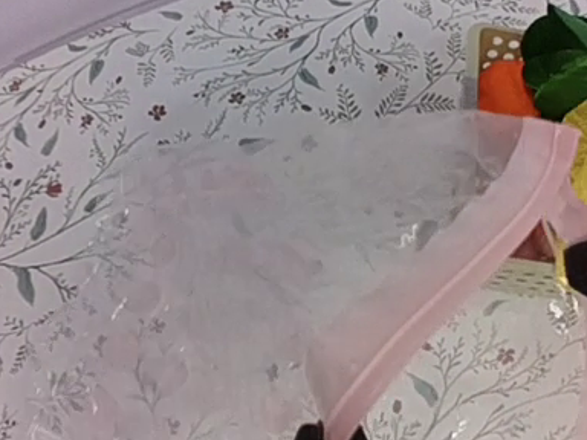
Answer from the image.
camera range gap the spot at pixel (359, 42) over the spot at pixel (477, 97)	0.130 meters.
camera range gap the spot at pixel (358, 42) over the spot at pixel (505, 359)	0.129 meters.
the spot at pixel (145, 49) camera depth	0.493 meters.
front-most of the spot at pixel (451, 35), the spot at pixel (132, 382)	The spot at pixel (132, 382).
